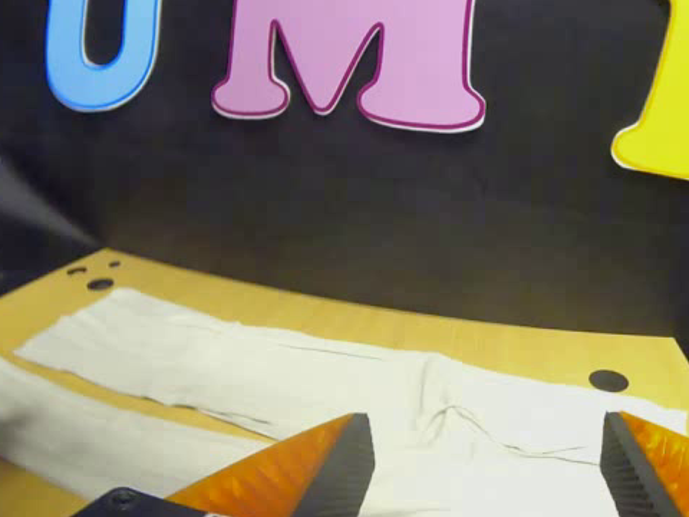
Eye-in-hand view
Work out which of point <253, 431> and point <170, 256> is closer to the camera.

point <253, 431>

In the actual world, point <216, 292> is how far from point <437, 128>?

461 millimetres

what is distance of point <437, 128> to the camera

481 millimetres

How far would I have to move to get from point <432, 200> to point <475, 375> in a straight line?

250 millimetres

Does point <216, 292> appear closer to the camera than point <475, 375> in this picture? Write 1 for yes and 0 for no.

0

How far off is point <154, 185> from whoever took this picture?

680 millimetres

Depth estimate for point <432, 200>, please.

542 millimetres

